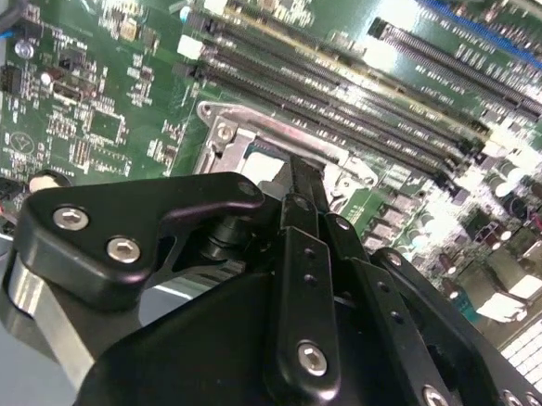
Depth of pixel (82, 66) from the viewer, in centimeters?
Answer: 17.5 centimeters
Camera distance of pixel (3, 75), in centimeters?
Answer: 17.3 centimeters
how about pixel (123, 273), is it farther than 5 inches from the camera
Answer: no
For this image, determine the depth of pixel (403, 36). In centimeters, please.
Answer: 15.6 centimeters
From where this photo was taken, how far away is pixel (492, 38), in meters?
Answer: 0.160 meters
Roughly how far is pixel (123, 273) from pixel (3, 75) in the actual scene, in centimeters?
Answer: 16.4 centimeters
